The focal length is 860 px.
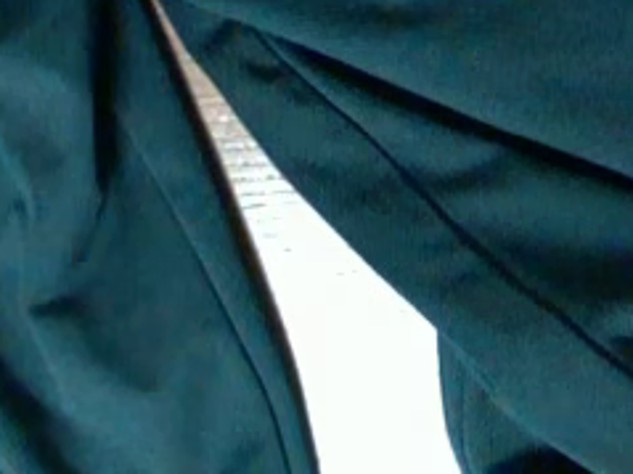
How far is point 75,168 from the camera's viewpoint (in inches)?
9.01

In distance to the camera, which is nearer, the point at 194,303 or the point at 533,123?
the point at 533,123

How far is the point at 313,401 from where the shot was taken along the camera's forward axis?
0.24 metres

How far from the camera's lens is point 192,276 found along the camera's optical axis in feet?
0.77

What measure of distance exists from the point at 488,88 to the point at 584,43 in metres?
0.02

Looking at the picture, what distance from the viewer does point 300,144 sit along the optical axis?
0.711 ft

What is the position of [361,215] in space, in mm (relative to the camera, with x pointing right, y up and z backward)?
(10, 5, -214)

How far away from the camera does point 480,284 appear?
0.688 feet

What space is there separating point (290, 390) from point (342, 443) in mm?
20

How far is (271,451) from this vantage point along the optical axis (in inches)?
9.35

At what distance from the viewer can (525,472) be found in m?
0.22

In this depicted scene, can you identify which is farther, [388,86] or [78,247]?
[78,247]

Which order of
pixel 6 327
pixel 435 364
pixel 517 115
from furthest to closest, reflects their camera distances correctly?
1. pixel 6 327
2. pixel 435 364
3. pixel 517 115

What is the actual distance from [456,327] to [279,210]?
5.2cm

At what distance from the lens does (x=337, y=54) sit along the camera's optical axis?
21.0 centimetres

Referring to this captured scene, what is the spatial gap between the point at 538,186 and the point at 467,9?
0.04 meters

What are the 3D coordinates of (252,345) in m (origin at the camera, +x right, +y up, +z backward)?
(-0.018, -0.029, -0.235)

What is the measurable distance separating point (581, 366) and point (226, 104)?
102 mm

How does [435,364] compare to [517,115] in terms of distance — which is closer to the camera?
[517,115]

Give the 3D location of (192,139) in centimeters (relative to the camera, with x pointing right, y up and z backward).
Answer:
(-3.3, 2.6, -22.6)

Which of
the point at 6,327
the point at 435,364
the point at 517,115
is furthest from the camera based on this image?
the point at 6,327

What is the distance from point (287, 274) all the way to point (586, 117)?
0.255 feet

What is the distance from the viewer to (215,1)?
211 millimetres
